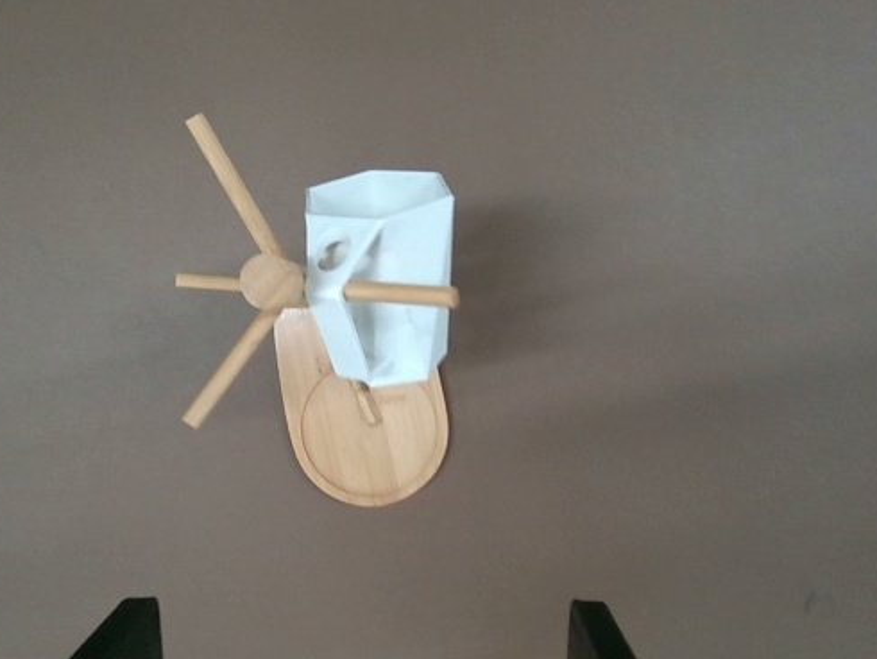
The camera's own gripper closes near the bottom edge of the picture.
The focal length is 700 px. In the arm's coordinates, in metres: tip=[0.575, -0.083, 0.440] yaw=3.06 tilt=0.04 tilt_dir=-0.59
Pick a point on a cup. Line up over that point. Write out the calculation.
Cup: pixel (394, 256)
Spot straight below the gripper: (413, 416)
Error right in the image ≈ 0.000 m
Error up in the image ≈ 0.109 m
Image right, in the arm's axes = (cos(yaw), sin(yaw)) = (cos(3.06), sin(3.06)) = (-0.997, 0.082)
Image up, in the arm's axes = (-sin(yaw), cos(yaw)) = (-0.082, -0.997)
Move = error right × image right + error up × image up = 0.000 × (-0.997, 0.082) + 0.109 × (-0.082, -0.997) = (-0.009, -0.109) m
New position = tip + move = (0.575, -0.083) + (-0.009, -0.109) = (0.566, -0.192) m
Distance to move = √((-0.009)² + (-0.109)²) = 0.109 m
Lined up before the move (within 0.02 m)? 0.109 ≥ 0.02, so no
